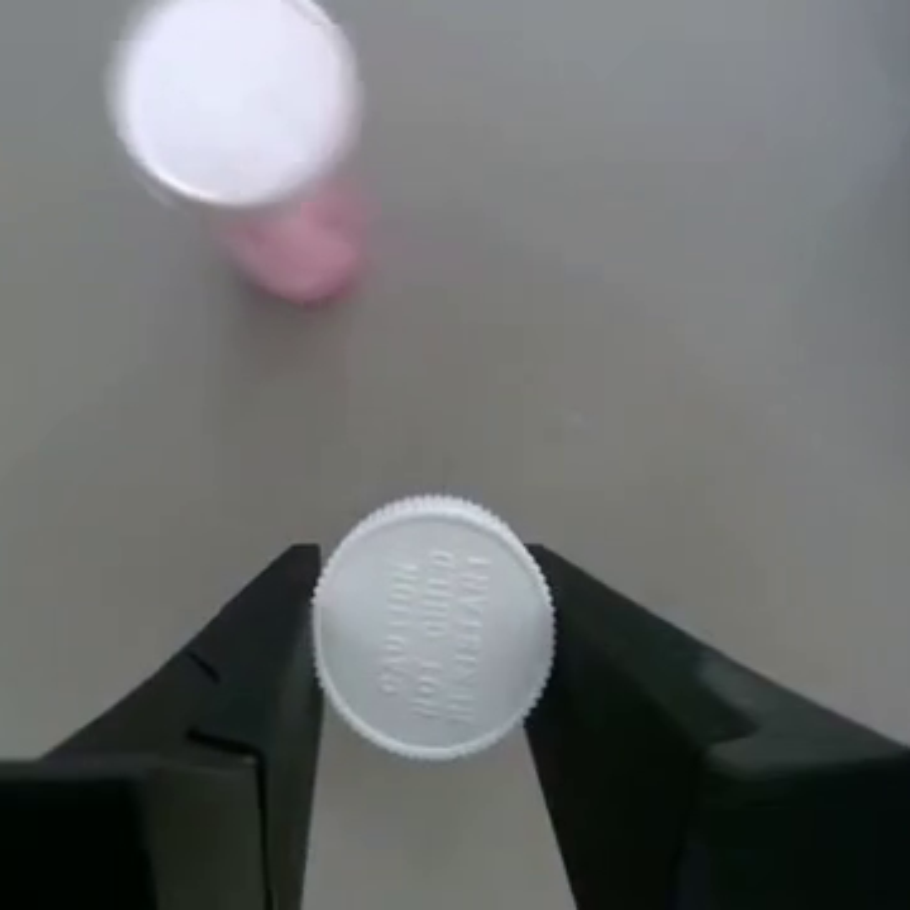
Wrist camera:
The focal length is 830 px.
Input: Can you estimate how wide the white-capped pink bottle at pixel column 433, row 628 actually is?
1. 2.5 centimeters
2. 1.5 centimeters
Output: 1
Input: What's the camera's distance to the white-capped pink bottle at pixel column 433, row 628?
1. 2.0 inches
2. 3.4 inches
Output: 2
